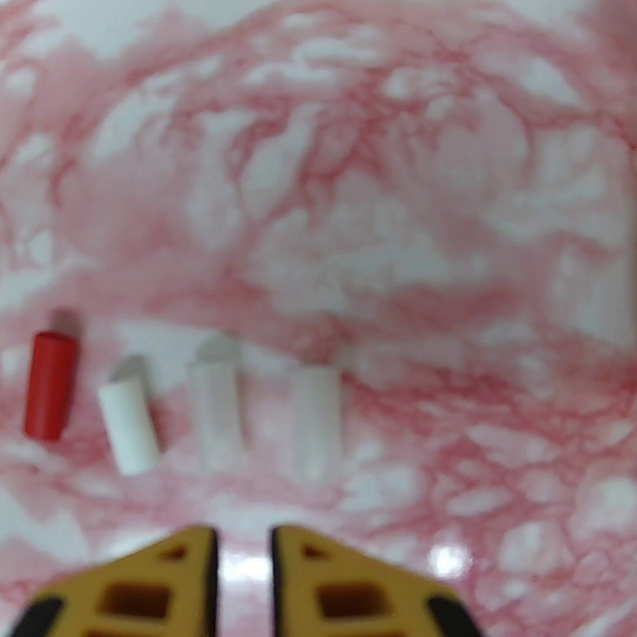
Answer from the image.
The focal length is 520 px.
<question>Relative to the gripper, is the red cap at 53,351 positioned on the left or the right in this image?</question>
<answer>Left.</answer>
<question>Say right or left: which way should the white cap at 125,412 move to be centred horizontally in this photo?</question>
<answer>Right.</answer>
